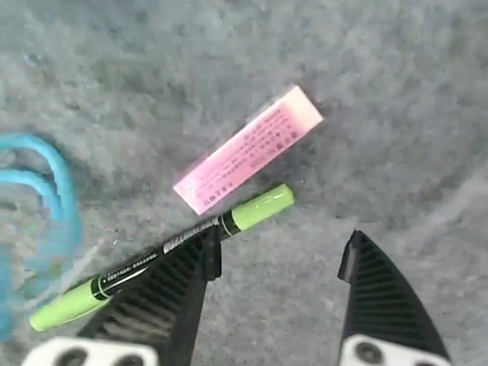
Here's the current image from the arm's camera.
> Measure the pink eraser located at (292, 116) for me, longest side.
6.2cm
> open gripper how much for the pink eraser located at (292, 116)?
1.6cm
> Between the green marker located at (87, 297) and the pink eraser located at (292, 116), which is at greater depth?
the green marker
